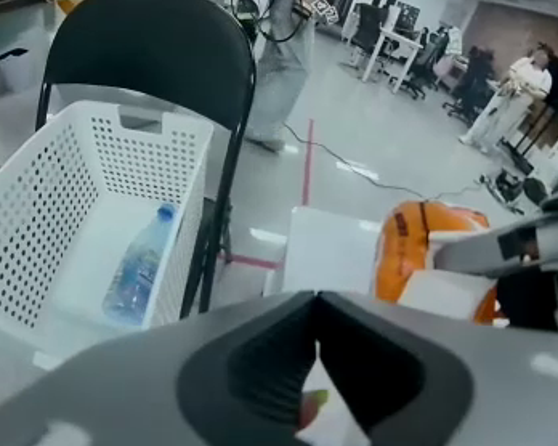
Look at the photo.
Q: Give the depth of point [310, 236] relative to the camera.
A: approximately 510 mm
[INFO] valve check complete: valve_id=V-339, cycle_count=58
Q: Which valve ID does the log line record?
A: The log line records valve ID V-339.
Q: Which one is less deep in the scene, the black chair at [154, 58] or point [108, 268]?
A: the black chair at [154, 58]
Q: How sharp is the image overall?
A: Rather soft and slightly blurry
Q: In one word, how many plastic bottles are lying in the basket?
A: One
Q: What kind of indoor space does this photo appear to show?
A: It looks like an office or lab-style workspace with a smooth, pale floor.
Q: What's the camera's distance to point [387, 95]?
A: approximately 2573 mm
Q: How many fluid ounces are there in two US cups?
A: 16 fluid ounces
